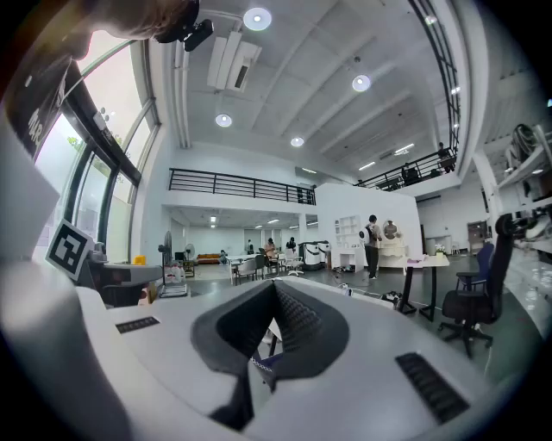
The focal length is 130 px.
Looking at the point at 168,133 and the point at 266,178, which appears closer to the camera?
the point at 168,133

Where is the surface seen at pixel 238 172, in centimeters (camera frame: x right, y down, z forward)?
(-151.7, -182.2, 489.2)

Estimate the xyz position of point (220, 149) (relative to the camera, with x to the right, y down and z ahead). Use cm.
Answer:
(-229.6, -282.2, 469.1)

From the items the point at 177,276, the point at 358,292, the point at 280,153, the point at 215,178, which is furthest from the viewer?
the point at 280,153

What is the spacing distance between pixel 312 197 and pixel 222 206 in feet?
14.21

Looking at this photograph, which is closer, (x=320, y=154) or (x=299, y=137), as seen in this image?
(x=299, y=137)

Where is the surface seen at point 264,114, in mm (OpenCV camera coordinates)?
(-490, -4192, 4365)

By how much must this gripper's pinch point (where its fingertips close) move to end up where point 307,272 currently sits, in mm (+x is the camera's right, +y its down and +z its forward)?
(1082, 1842, 4137)

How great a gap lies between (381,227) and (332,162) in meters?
5.47

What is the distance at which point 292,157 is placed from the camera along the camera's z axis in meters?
6.15

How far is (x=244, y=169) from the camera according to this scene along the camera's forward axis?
16.507 feet

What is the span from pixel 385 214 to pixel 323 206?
2.63m

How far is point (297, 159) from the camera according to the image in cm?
624.1

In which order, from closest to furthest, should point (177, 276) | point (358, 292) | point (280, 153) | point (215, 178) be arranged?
1. point (358, 292)
2. point (177, 276)
3. point (215, 178)
4. point (280, 153)

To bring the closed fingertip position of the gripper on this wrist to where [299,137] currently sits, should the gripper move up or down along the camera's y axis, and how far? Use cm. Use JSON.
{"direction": "up", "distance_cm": 320.6}

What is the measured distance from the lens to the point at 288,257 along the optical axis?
4.17 metres

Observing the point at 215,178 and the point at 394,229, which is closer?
the point at 394,229

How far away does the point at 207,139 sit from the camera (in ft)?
14.50

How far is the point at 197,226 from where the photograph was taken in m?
7.32

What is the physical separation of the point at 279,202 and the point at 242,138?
10.938 feet

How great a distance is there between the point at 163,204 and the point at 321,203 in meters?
6.07

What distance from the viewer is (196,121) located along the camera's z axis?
4.09 m

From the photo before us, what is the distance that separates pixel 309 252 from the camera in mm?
4575

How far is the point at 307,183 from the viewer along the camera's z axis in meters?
8.32

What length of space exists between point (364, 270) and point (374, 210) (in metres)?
1.97

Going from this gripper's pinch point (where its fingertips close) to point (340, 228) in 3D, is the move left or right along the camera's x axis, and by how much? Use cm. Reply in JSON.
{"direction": "right", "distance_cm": 243.2}

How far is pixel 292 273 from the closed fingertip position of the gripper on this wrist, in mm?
4402
